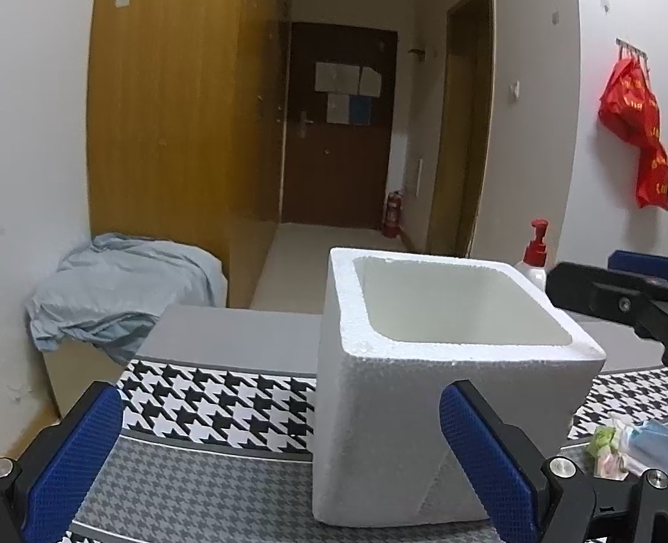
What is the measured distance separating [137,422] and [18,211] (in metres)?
0.987

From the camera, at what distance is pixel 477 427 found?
0.091m

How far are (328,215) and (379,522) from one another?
3766mm

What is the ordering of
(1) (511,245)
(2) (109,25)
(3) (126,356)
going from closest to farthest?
(3) (126,356) < (2) (109,25) < (1) (511,245)

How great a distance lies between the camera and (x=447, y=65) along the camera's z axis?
2492mm

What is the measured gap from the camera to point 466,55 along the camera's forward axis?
2430mm

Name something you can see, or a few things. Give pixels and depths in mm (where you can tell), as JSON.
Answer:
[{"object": "blue-grey sheet", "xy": [124, 291], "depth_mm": 1067}, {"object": "blue face mask", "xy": [662, 454]}, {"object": "houndstooth cloth", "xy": [212, 408], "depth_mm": 363}]

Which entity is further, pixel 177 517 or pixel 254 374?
pixel 254 374

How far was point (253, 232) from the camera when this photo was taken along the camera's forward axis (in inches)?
82.52

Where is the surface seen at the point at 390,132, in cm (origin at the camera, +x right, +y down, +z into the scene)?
(57.6, -135.2, 368.7)

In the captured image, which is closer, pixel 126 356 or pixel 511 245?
pixel 126 356

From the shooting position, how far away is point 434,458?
0.727ft

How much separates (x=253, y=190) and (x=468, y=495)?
1.912 metres

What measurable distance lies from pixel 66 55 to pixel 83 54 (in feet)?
0.366

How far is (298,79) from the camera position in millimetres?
3458

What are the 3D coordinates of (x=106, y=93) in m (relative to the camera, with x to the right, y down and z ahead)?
(-0.820, -0.668, 1.177)

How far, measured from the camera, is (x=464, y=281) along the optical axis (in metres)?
0.351

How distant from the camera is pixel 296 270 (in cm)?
275.9
